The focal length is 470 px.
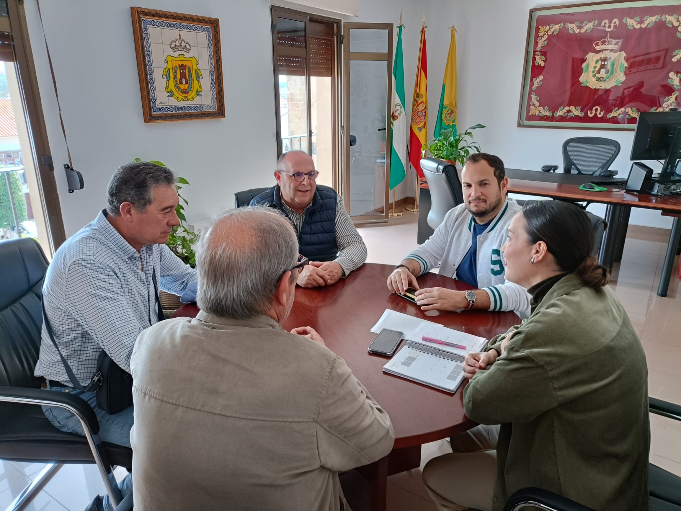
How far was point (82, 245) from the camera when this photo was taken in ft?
4.62

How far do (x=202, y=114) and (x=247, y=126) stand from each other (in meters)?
0.52

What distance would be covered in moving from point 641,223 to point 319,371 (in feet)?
18.4

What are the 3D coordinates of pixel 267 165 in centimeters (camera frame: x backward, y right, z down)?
(-436, -68, -84)

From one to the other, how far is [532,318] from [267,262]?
2.13 ft

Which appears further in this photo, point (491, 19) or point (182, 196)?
point (491, 19)

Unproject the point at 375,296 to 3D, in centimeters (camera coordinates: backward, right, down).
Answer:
(-182, 14, 16)

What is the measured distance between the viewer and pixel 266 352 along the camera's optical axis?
2.71 feet

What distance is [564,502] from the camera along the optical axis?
974 millimetres

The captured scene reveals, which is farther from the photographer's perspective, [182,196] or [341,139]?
[341,139]

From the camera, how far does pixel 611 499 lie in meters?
1.07

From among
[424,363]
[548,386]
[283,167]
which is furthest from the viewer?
[283,167]

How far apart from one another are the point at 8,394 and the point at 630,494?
5.27ft

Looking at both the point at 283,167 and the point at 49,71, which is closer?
the point at 283,167

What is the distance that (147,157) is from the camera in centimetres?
333

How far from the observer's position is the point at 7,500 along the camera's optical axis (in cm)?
178

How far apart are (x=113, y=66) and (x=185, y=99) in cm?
57

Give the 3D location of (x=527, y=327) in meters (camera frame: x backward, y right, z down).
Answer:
(-1.08, 0.43, 0.17)

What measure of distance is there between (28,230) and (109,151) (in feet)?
2.29

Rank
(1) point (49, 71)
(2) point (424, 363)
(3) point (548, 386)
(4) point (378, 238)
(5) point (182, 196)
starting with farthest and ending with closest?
1. (4) point (378, 238)
2. (5) point (182, 196)
3. (1) point (49, 71)
4. (2) point (424, 363)
5. (3) point (548, 386)

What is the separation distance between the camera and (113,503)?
4.70 ft

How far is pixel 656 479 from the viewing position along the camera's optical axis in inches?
48.6

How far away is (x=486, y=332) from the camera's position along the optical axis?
150 cm
